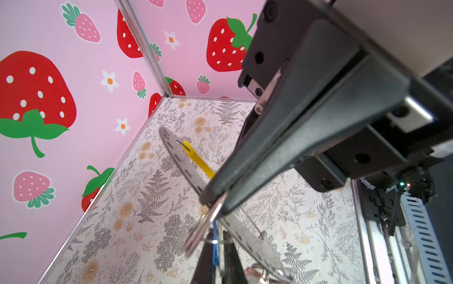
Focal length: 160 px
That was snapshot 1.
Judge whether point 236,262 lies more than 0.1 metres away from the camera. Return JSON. {"result": false}
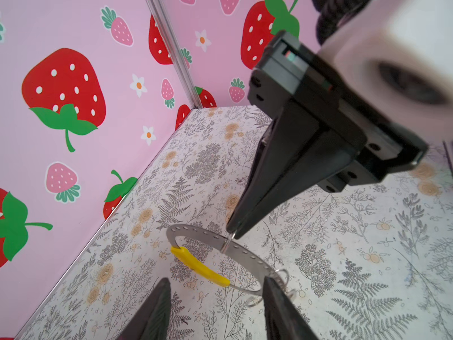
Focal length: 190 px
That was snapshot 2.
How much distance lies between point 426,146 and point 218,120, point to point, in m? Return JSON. {"result_m": 0.621}
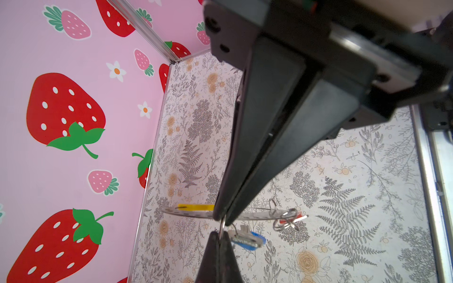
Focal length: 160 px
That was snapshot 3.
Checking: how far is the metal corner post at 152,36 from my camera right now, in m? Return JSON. {"result_m": 0.643}
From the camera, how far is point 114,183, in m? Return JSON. {"result_m": 0.534}
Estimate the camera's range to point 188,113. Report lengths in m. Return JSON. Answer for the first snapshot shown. {"result_m": 0.660}
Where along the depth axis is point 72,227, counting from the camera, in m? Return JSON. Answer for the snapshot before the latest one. {"result_m": 0.476}
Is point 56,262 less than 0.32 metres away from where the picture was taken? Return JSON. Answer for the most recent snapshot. {"result": false}
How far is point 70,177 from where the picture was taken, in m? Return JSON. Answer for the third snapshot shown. {"result_m": 0.437}
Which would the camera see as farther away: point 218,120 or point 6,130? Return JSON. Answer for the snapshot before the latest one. {"result": "point 218,120"}
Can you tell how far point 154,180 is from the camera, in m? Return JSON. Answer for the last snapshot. {"result_m": 0.592}
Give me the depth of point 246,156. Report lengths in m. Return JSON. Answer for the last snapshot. {"result_m": 0.072}
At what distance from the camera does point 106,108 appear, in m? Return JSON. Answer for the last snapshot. {"result_m": 0.516}
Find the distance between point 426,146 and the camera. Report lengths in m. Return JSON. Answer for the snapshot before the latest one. {"result_m": 0.104}
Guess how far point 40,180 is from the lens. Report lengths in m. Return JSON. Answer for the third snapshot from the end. {"result_m": 0.402}
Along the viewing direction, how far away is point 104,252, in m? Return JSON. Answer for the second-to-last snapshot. {"result_m": 0.449}
